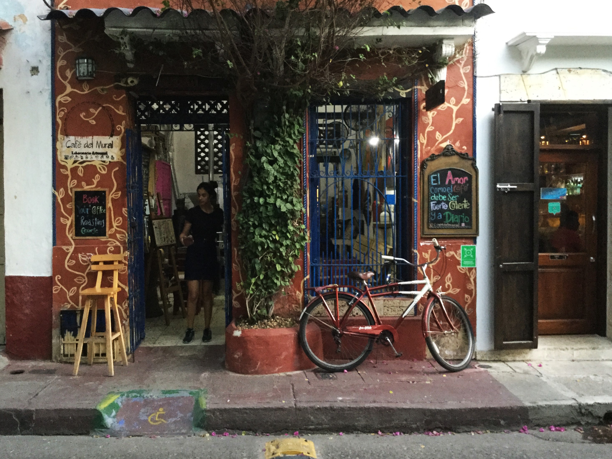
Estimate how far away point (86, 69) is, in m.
5.277
